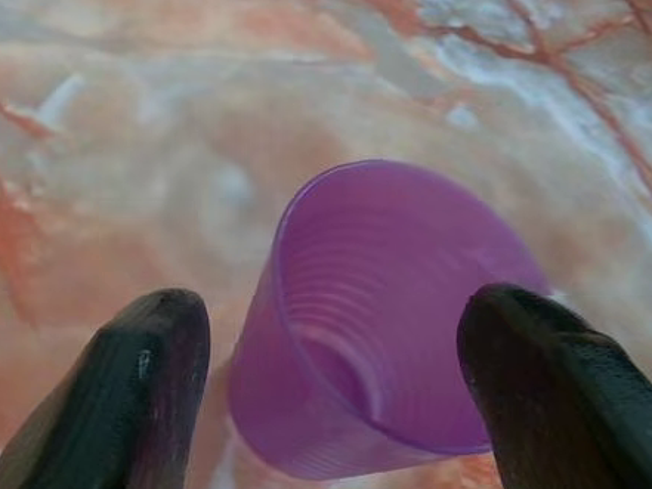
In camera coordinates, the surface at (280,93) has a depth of 28.2 cm.
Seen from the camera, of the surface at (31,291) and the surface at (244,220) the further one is the surface at (244,220).
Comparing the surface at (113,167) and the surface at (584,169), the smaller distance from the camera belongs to the surface at (113,167).
